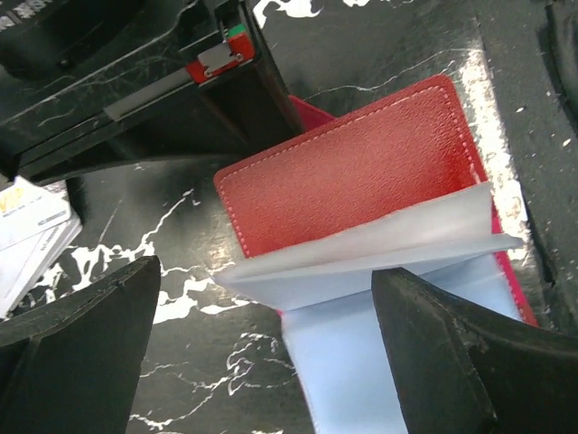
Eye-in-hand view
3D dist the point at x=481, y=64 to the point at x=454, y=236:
9.8 cm
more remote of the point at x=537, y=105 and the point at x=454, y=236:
the point at x=537, y=105
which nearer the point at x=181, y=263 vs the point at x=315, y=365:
the point at x=315, y=365
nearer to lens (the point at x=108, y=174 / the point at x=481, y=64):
the point at x=481, y=64
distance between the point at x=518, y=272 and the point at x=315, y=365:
9.6 cm
